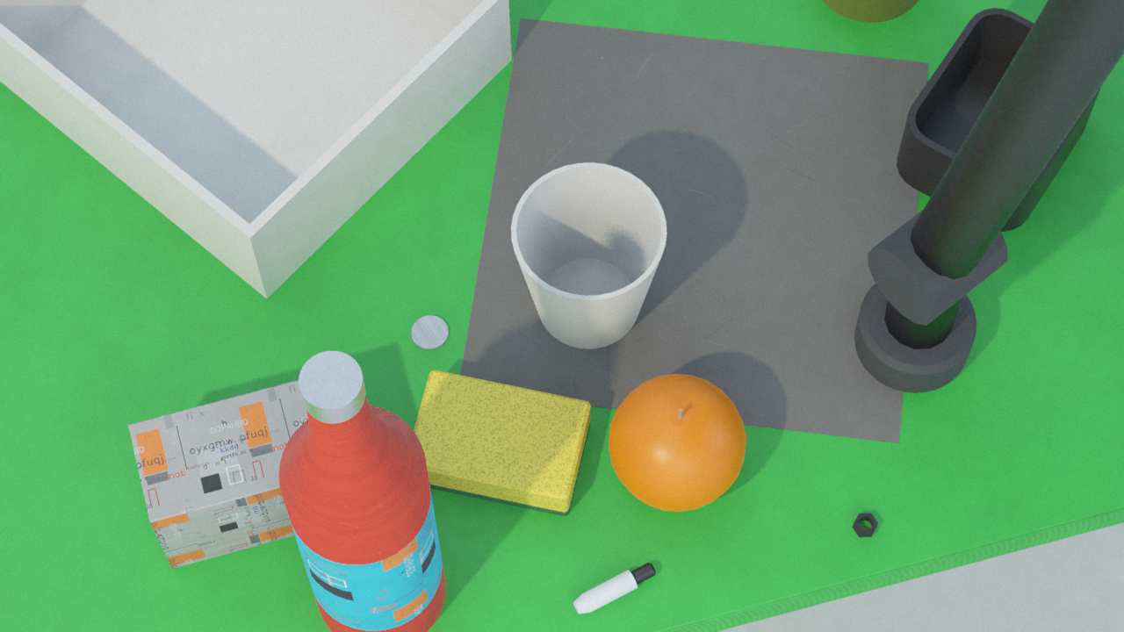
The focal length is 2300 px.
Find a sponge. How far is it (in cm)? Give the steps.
Pixel: (502, 441)
Opposite edges: (486, 500), (510, 385)
Span in pixels = sqrt((510 - 486)^2 + (500 - 385)^2) = 117 px
Real span: about 6.9 cm
Distance from the camera = focal length * real span / span in pixels = 2300 * 6.9 / 117 = 135.6 cm
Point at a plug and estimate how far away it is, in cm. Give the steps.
Pixel: (613, 588)
Opposite edges: (575, 608), (654, 567)
Span in pixels = sqrt((654 - 575)^2 + (608 - 567)^2) = 89 px
Real span: about 5.2 cm
Distance from the camera = focal length * real span / span in pixels = 2300 * 5.2 / 89 = 134.4 cm
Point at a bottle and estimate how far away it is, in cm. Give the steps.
Pixel: (361, 506)
Opposite edges: (285, 506), (428, 482)
Span in pixels = sqrt((428 - 285)^2 + (506 - 482)^2) = 145 px
Real span: about 7.3 cm
Distance from the camera = focal length * real span / span in pixels = 2300 * 7.3 / 145 = 115.8 cm
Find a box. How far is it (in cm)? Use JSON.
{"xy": [218, 473], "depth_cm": 129.5}
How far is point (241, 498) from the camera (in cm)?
129.0
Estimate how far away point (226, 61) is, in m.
1.503
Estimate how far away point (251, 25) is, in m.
1.515
